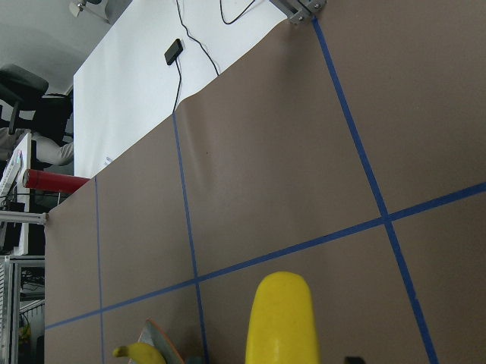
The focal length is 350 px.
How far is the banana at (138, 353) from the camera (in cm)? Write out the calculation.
Physical size ≈ 8.5 cm
Opposite edges: (112, 353), (159, 353)
Apparent size = 159 − 112 = 47 px
Depth = focal length × physical size / apparent size = 350 × 8.5 / 47 = 63.3 cm
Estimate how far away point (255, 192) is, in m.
0.637
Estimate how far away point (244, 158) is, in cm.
66.9
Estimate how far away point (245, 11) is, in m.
0.889
